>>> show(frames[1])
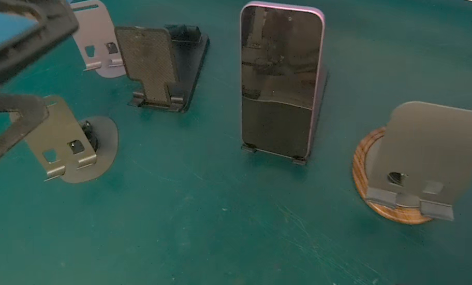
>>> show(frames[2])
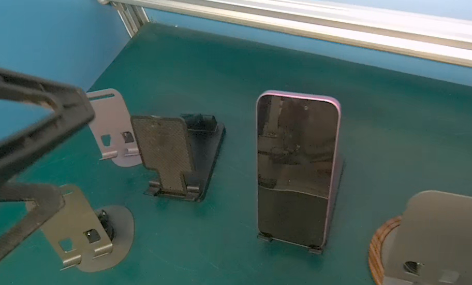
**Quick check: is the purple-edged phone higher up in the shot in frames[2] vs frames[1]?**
No.

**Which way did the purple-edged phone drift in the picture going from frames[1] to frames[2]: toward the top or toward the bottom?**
Toward the bottom.

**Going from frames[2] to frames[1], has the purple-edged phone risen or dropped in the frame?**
Risen.

